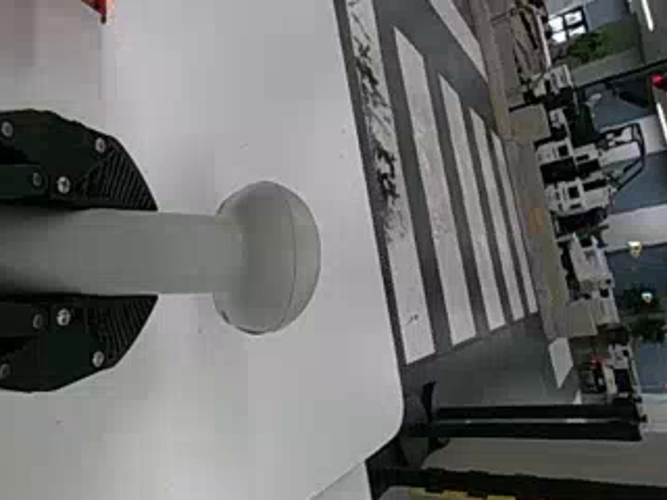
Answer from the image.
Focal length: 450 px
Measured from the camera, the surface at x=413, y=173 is 2.95 m away.
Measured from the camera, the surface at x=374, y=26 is 2.90 m away.
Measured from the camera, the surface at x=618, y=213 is 12.23 m away.
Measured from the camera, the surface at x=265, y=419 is 0.31 m away.
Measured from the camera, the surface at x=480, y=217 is 4.24 m away.
